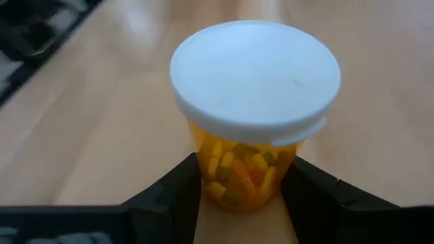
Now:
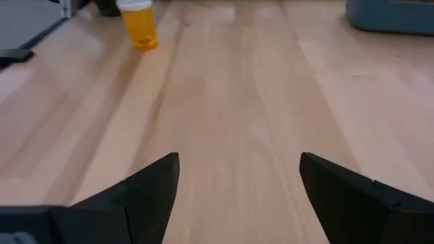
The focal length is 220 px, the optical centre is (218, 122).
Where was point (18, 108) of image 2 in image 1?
[114, 15]
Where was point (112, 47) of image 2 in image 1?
out of view
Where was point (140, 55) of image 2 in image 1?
out of view
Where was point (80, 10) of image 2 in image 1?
out of view
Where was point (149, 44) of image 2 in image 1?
out of view
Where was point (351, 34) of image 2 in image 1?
out of view
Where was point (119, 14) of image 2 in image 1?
out of view
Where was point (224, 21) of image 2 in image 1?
out of view
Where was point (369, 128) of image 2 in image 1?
out of view
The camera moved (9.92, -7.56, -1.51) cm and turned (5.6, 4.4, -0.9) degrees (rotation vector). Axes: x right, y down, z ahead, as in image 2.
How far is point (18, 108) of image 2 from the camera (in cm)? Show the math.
Match in image 1: (114, 15)
Lens distortion: small
Without the rotation = (114, 15) rotated by (-5.6, -4.4, 0.9) degrees = (99, 35)
Shift in x = 99 - 18 = 81 px
Pixels from centre = 99 - 218 = -119 px
Depth = (focal length × move right - pixels from centre × move ahead) / shift = (220 × 9.92 - (-119) × (-1.51)) / 81 = (2182.4 - 179.69) / 81 = 2002.71 / 81 = 24.7 cm
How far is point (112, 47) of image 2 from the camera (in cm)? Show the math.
Match in image 1: out of view, so can't triangulate
Depth ≈ 33.9 cm
